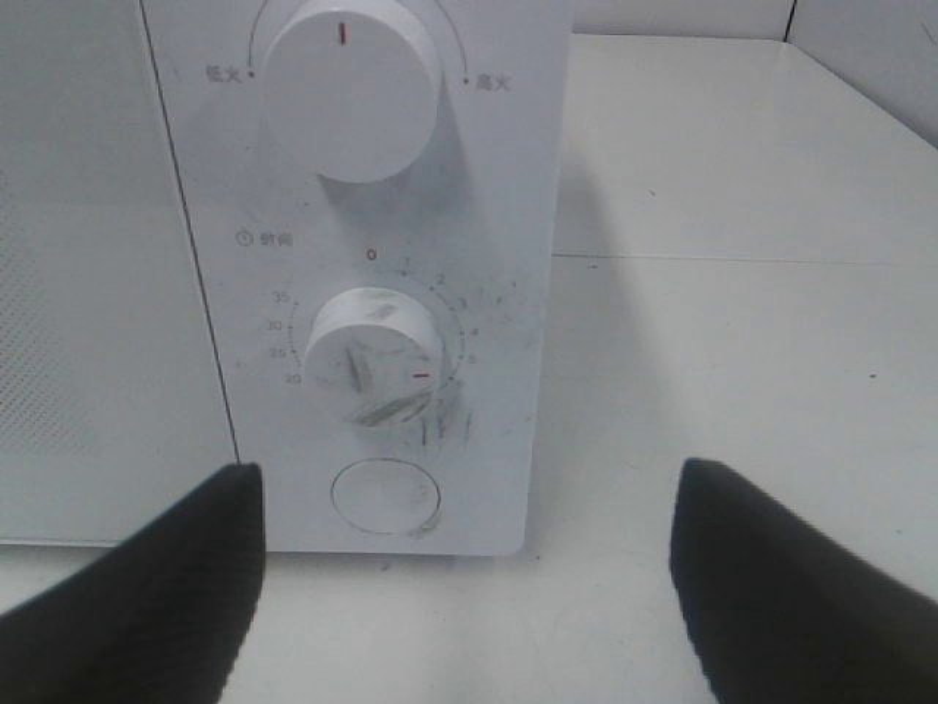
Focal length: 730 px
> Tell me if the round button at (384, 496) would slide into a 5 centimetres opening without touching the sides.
Yes
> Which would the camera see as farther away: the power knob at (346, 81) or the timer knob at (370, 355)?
The timer knob
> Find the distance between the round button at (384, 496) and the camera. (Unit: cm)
Around 24.0 centimetres
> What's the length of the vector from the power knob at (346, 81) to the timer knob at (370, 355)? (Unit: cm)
Around 6.9 centimetres
